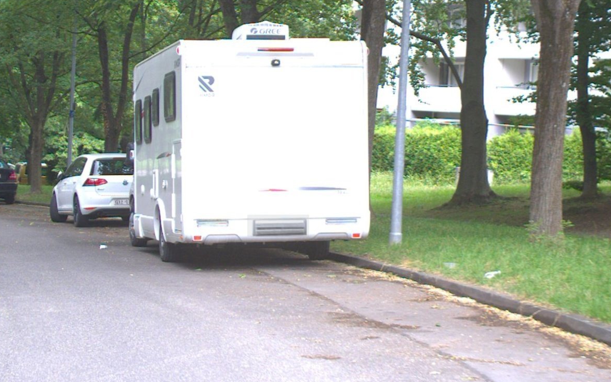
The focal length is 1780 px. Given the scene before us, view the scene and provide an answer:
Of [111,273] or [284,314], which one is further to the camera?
[111,273]

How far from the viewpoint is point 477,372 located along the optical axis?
12.1 m

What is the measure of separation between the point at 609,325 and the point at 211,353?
3.24 m

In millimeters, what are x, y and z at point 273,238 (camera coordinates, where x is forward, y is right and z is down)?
(21300, -380, 567)

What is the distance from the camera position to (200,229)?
21093 mm

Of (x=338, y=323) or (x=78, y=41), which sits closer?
(x=338, y=323)

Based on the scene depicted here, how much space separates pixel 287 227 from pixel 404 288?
2805mm

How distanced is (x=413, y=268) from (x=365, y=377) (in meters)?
8.38

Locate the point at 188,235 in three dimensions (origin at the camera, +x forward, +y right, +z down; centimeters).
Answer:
(2217, -145, 55)

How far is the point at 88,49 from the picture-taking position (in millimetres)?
51786

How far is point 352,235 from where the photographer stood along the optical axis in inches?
846

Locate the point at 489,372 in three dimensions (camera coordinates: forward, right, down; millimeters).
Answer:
(12062, 1241, 1218)

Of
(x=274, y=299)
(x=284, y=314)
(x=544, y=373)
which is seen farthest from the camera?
(x=274, y=299)

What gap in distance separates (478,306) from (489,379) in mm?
5186

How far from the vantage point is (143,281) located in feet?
64.5

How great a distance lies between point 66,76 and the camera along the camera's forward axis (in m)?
54.2

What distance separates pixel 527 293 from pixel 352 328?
2.43 meters

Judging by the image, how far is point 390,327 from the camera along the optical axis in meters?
15.1

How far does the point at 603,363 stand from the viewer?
1263 cm

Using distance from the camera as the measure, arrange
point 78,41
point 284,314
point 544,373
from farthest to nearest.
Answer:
point 78,41, point 284,314, point 544,373

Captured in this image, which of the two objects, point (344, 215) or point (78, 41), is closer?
point (344, 215)

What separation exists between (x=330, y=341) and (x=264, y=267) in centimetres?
819

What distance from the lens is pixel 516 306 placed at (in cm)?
1632
